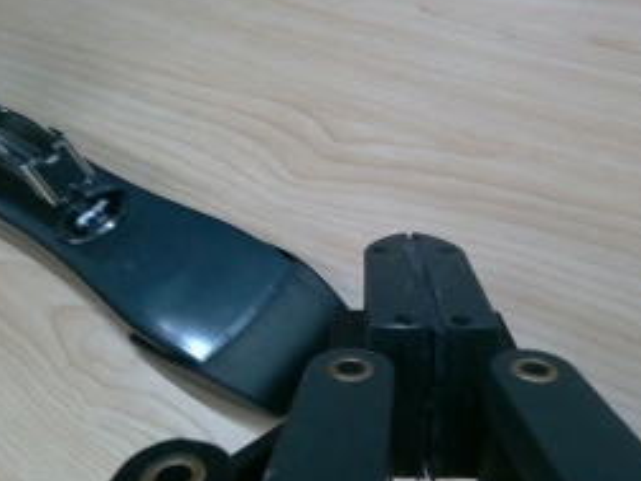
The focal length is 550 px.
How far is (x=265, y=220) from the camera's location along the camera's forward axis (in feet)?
0.705

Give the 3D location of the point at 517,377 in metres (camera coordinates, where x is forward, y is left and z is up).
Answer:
(0.065, -0.024, -0.017)

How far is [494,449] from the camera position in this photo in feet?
0.226

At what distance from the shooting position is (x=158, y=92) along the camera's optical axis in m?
0.291

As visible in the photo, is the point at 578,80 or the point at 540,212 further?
the point at 578,80

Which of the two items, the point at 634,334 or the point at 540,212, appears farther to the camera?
the point at 540,212

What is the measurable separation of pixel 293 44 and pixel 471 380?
25.6 cm

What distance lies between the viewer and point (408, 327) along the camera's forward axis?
0.074 meters

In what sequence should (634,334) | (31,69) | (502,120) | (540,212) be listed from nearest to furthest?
(634,334), (540,212), (502,120), (31,69)

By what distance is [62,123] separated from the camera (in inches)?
11.44

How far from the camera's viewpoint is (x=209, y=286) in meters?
0.180

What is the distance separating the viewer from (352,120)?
243mm

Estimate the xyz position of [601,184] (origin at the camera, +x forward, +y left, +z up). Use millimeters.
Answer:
(190, -101, 20)

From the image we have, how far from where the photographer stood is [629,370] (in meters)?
0.147

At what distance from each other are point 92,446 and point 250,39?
0.729ft

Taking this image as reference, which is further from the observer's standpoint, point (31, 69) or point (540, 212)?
point (31, 69)

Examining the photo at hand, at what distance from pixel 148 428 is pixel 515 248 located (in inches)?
5.07

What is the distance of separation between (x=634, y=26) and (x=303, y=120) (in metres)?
0.159

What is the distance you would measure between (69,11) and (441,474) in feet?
1.308

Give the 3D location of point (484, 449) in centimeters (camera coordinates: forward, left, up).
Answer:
(7.2, -2.2, -2.8)

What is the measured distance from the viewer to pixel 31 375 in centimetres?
19.1

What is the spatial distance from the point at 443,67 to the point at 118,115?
162 millimetres

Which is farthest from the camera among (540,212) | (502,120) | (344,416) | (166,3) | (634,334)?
(166,3)
